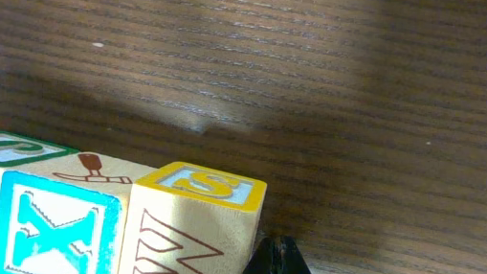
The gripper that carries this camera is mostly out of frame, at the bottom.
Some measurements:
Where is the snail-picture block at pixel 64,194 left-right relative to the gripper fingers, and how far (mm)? I'd say 48 mm left.
